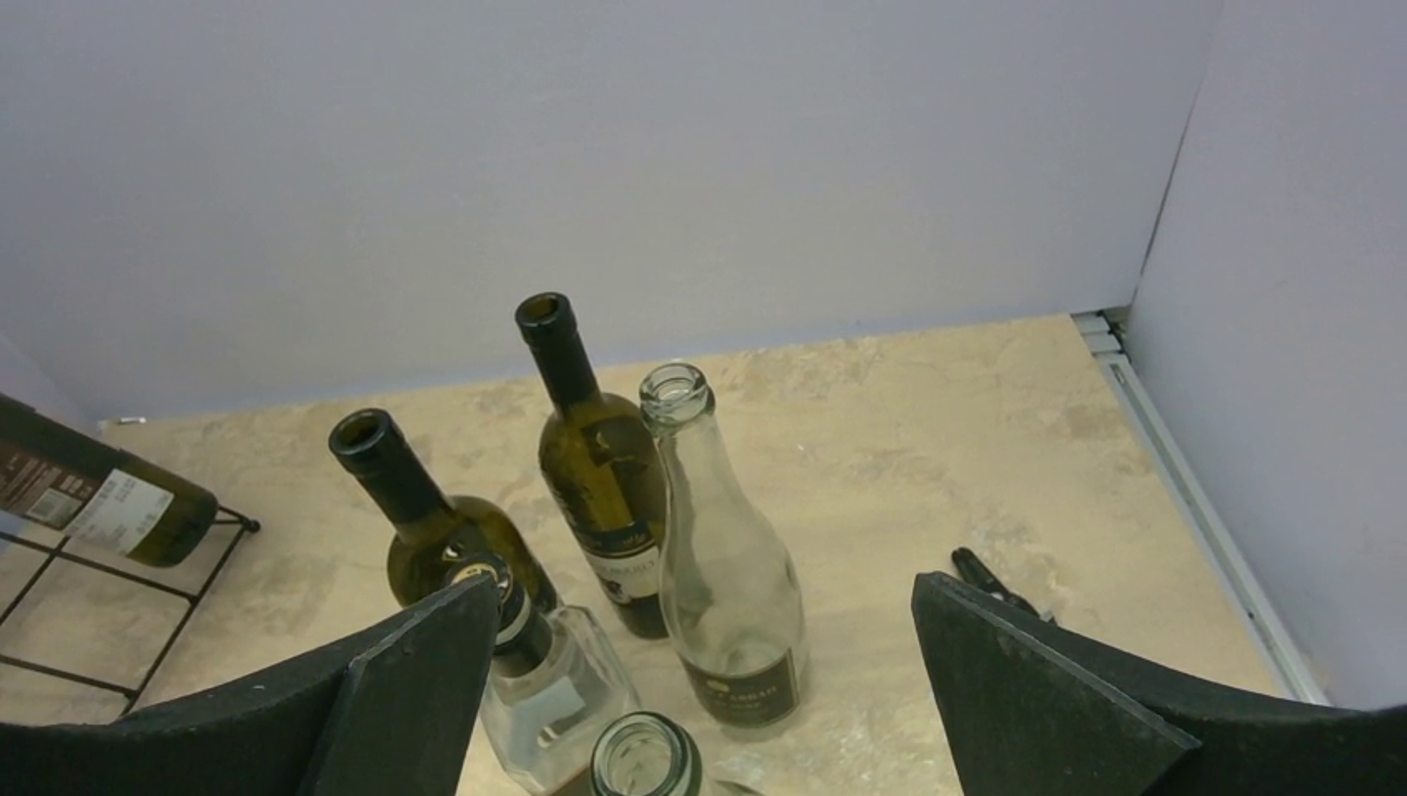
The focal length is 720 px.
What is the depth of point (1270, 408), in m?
0.531
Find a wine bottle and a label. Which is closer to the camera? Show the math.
Wine bottle: pixel (90, 490), depth ~ 54.0 cm
Label: pixel (749, 700), depth ~ 43.5 cm
Compare the depths: 43.5 < 54.0
Answer: label
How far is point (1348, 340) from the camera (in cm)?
45.3
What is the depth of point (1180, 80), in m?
0.577
